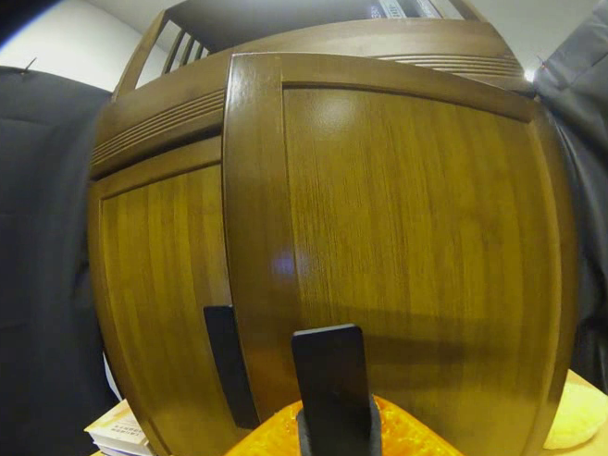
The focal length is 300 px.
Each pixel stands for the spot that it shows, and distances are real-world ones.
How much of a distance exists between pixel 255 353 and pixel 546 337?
8.93 inches

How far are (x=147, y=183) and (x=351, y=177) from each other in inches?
10.18

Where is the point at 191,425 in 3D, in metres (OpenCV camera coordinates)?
(-0.159, 0.276, 0.283)

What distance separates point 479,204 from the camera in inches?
6.69

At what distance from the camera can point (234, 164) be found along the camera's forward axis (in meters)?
0.147

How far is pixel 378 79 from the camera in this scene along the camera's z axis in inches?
6.46

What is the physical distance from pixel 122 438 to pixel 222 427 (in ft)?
1.078

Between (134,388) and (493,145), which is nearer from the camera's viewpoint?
(493,145)

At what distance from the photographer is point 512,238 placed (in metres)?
0.170

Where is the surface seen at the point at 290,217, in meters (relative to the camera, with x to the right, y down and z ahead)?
(-0.007, -0.006, 0.153)

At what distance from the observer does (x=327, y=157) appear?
16.1 centimetres

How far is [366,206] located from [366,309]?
6.5 centimetres

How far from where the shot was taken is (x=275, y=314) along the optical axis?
0.145 meters

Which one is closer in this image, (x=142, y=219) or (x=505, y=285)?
(x=505, y=285)

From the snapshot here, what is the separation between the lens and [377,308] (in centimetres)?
15.8

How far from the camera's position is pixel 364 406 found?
0.098 m

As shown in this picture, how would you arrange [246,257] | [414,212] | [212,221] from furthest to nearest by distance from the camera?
1. [212,221]
2. [414,212]
3. [246,257]

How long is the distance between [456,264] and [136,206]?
33.3 cm

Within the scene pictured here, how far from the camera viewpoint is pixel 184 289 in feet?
0.931

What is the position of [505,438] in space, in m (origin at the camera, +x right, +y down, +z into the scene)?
(0.187, 0.220, 0.162)

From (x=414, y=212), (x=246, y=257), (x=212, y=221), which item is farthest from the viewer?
(x=212, y=221)

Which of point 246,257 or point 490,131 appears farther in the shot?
point 490,131

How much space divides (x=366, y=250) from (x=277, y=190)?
6.0 cm
